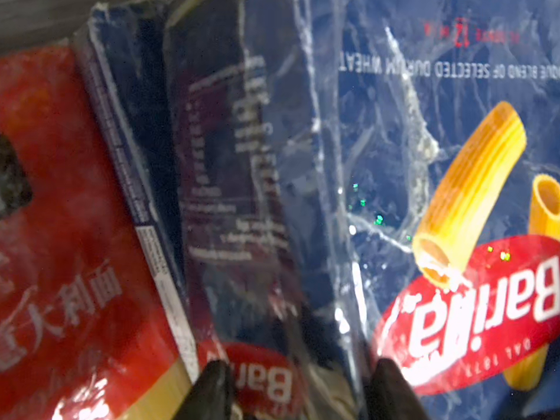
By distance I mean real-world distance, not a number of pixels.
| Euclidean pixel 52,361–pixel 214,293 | 4.9 centimetres |
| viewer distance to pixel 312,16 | 7.4 centimetres |
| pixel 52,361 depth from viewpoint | 11.6 centimetres |
